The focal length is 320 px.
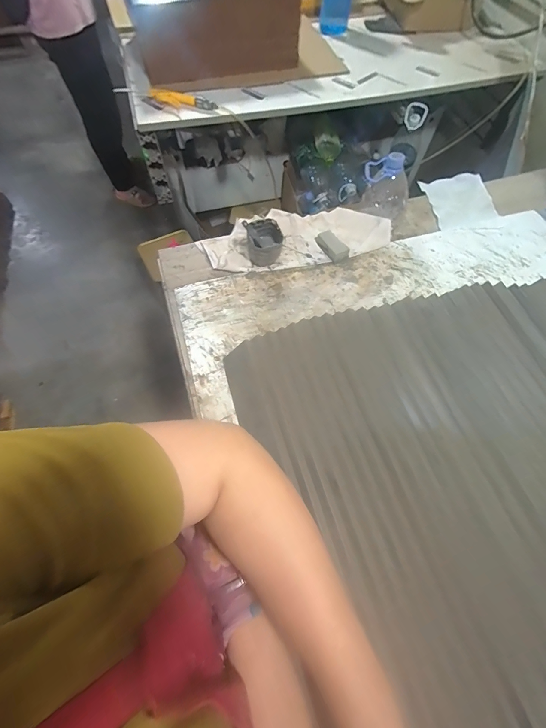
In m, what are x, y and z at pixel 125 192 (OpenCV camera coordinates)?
(-0.965, -1.122, 2.110)

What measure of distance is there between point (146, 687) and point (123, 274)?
1.97 meters

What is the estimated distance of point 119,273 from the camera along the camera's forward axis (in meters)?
1.84

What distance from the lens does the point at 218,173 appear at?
1441 millimetres

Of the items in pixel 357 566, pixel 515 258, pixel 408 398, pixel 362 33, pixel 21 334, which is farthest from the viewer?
pixel 21 334

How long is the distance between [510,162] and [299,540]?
158.0 cm

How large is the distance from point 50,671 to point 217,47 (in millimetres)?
1445

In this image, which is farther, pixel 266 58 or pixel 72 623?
pixel 266 58

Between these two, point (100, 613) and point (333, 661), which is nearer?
point (100, 613)

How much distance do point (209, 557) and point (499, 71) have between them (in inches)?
65.76

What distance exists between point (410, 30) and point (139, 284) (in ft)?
5.36

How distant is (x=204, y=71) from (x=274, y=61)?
0.760ft

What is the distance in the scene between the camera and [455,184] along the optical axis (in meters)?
0.79

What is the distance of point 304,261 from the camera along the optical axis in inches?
25.84

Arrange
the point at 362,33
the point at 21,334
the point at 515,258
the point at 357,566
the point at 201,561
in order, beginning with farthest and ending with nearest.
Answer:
the point at 21,334
the point at 362,33
the point at 515,258
the point at 357,566
the point at 201,561

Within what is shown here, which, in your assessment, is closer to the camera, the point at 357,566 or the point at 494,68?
the point at 357,566

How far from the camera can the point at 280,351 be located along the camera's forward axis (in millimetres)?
510

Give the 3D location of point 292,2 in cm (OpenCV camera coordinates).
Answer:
(5.5, -104.8, 93.6)

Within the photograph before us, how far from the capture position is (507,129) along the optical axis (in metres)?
1.25

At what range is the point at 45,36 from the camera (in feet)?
4.67

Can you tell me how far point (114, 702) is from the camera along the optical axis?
0.511 ft

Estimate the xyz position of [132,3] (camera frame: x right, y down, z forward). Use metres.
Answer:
(-0.389, -1.001, 0.897)

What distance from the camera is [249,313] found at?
23.45 inches
